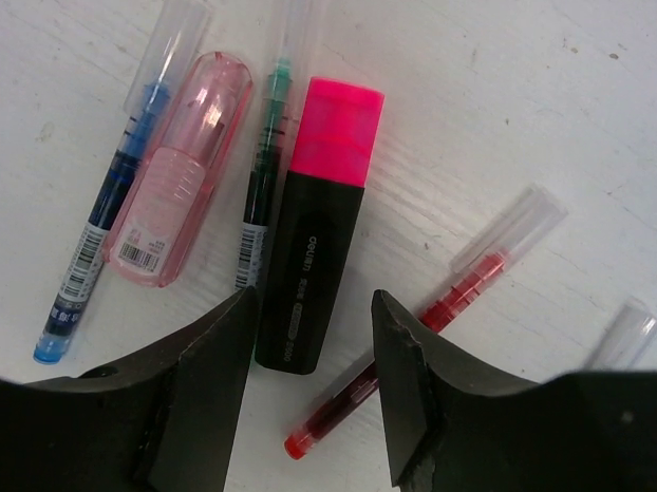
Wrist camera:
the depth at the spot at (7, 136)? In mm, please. ~148 millimetres
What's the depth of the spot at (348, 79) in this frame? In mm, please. ~149 millimetres
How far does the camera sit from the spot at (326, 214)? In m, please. ~0.141 metres
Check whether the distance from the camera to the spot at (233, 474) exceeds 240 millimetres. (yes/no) No
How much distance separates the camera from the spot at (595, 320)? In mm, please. ~166 millimetres
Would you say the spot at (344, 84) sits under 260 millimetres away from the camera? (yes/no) Yes
